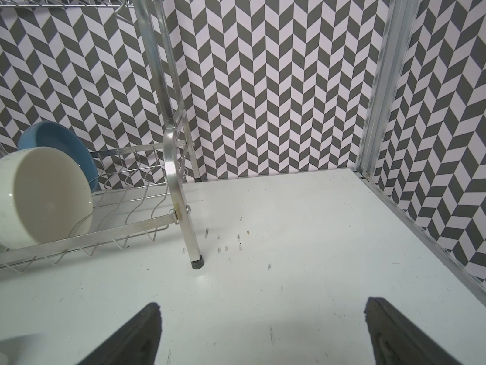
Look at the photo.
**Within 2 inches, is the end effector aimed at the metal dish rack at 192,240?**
No.

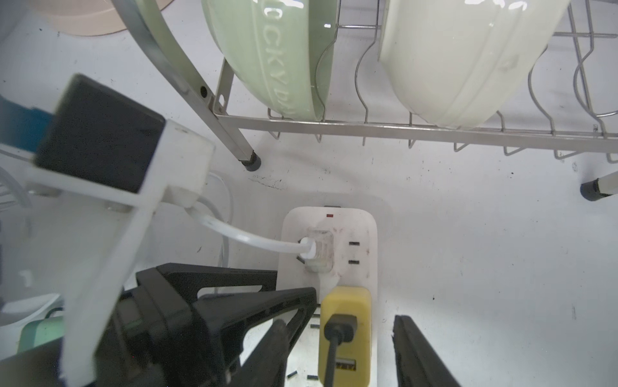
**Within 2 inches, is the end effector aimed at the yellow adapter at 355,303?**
Yes.

